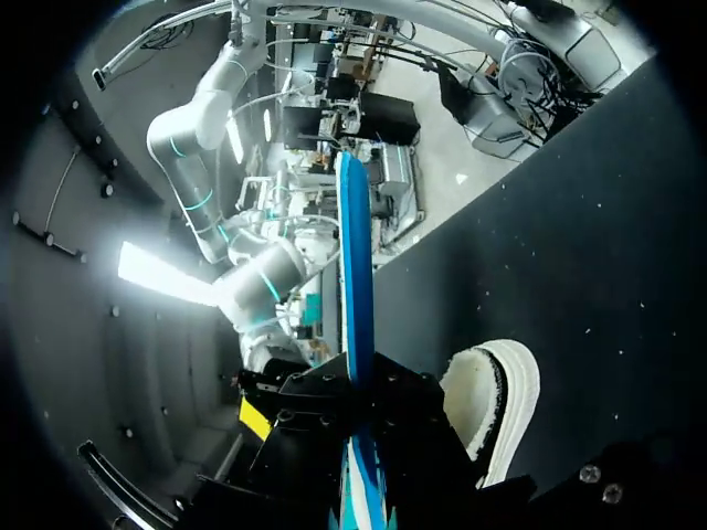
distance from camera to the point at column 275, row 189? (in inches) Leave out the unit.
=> 66.6
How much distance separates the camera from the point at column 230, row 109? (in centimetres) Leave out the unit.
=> 37.4
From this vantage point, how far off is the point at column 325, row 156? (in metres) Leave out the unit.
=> 2.246
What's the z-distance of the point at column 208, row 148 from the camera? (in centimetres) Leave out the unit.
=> 36.8
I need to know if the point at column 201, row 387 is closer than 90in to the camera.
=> No
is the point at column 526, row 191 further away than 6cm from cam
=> Yes
